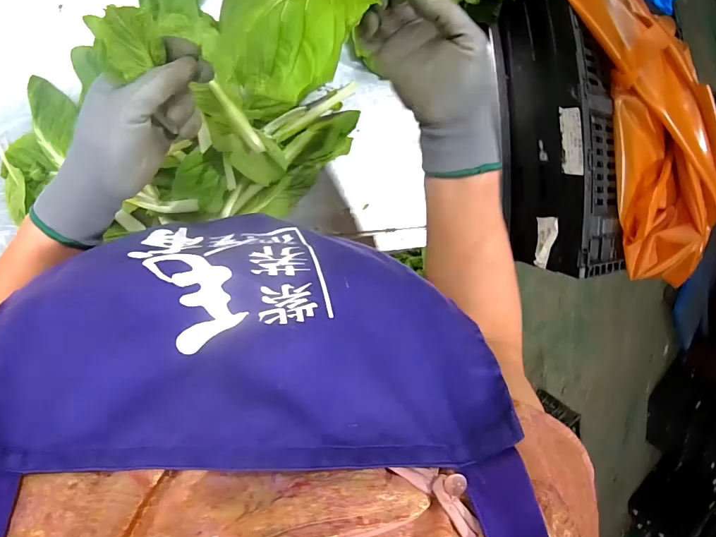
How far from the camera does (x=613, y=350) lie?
2502mm

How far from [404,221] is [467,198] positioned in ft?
0.659

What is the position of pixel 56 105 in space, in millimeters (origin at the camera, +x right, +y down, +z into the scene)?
(-285, -168, 329)

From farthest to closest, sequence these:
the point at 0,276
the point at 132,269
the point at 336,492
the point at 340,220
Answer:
the point at 340,220
the point at 0,276
the point at 132,269
the point at 336,492

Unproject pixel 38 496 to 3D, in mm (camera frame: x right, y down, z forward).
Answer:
(-116, 90, 116)

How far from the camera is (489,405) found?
0.637 feet

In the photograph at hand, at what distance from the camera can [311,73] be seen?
216mm

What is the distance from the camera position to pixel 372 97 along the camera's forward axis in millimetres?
491

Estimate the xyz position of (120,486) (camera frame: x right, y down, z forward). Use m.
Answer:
(-0.080, 0.079, 0.123)

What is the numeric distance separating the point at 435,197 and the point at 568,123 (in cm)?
23.8

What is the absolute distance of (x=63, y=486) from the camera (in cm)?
12.3

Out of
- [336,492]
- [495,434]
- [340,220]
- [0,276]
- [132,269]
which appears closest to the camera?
[336,492]

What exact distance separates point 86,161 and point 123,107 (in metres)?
0.046

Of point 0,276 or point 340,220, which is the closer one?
point 0,276

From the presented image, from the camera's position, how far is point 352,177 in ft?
1.621

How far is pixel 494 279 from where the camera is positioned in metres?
0.355

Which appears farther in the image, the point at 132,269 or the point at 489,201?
the point at 489,201

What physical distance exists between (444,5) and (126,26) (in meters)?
0.220

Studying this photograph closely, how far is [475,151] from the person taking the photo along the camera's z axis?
0.330 metres

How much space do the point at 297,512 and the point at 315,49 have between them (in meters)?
0.218

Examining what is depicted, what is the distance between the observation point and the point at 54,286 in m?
0.190

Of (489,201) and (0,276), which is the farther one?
(489,201)

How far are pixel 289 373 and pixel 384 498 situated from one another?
0.225 feet
